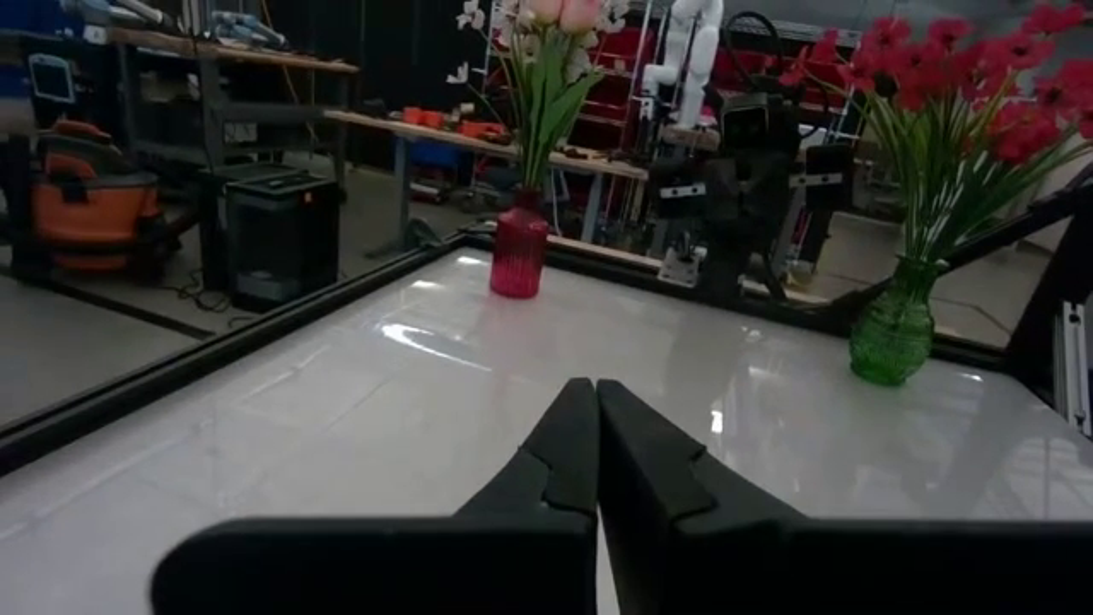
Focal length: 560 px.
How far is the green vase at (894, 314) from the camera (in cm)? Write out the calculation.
Real size ≈ 13.2 cm
Opposite edges: (885, 385), (903, 258)
Size in the image = sqrt((903 - 885)^2 + (385 - 258)^2) = 128 px
Distance from the camera = focal length * real size / size in the image = 560 * 13.2 / 128 = 57.8 cm
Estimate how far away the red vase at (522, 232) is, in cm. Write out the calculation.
Real size ≈ 12.5 cm
Opposite edges: (514, 298), (528, 189)
Size in the image = sqrt((528 - 514)^2 + (298 - 189)^2) = 110 px
Distance from the camera = focal length * real size / size in the image = 560 * 12.5 / 110 = 63.6 cm
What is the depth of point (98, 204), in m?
2.239
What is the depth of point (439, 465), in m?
0.354
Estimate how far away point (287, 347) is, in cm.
46.1
